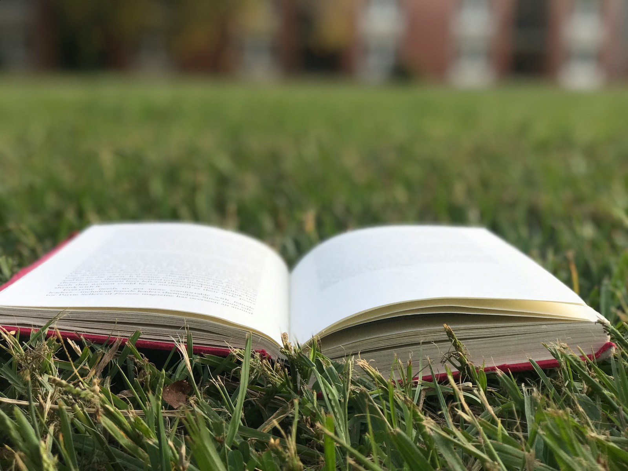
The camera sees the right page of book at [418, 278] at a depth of 16.0 in.
